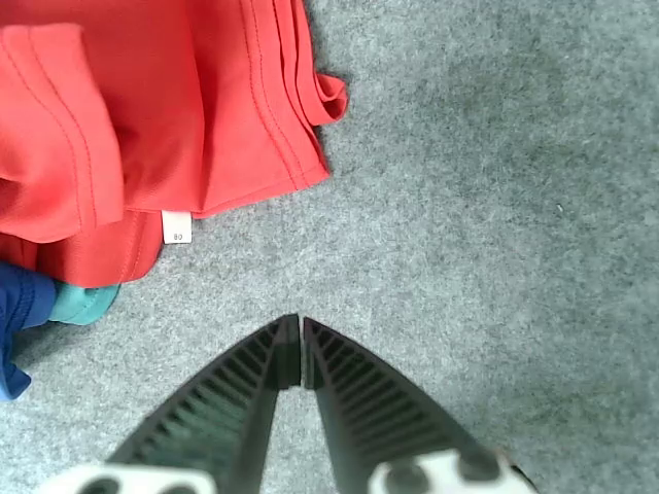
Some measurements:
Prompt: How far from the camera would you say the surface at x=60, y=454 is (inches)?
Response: 10.9 inches

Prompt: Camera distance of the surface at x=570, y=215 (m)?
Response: 0.230 meters

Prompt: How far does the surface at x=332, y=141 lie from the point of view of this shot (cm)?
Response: 23.4 centimeters

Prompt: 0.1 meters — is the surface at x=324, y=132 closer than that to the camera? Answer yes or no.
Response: no

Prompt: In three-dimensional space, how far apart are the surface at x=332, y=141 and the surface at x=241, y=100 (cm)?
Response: 4.8 centimeters

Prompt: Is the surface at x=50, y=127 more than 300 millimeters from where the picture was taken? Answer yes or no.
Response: no

